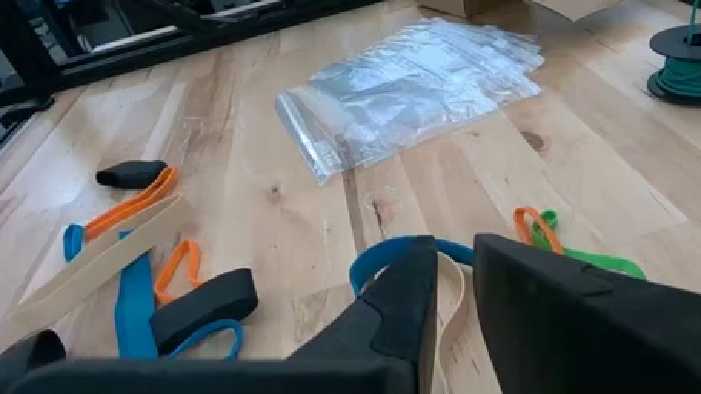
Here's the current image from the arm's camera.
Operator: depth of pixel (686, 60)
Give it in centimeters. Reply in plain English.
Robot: The camera is separated from pixel (686, 60) by 29.9 centimeters.
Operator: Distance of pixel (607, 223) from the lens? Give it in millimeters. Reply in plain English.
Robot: From the viewpoint of this photo, pixel (607, 223) is 256 millimeters away.
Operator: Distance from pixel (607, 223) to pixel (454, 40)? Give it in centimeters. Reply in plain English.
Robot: The 3D distance between pixel (454, 40) and pixel (607, 223) comes to 29.2 centimeters.
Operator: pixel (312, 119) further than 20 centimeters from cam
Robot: yep
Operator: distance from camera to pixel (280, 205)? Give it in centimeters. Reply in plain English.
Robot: From the viewpoint of this photo, pixel (280, 205) is 35.5 centimeters away.
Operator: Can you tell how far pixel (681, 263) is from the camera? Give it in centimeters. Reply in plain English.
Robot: The distance between the lens and pixel (681, 263) is 22.3 centimeters.
